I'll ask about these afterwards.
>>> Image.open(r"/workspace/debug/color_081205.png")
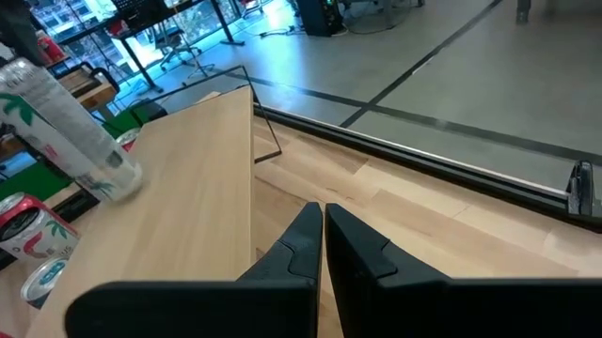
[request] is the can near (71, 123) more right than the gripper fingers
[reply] no
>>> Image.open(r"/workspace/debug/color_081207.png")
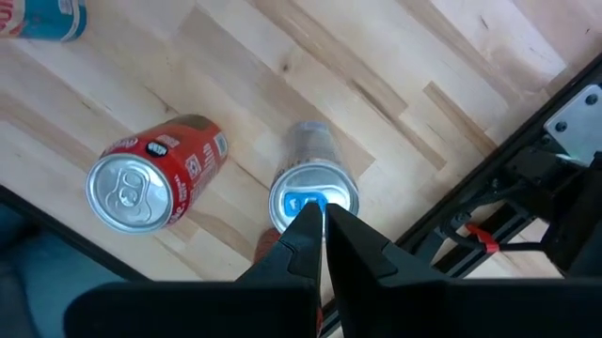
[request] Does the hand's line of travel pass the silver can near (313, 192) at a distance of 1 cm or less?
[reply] no
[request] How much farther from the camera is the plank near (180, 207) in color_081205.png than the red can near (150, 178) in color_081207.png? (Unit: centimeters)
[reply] 10.0 cm
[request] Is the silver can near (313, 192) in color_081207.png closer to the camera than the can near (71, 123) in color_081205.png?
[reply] yes
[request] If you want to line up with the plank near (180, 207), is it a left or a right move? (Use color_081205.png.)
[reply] left
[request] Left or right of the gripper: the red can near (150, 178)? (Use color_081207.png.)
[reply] left
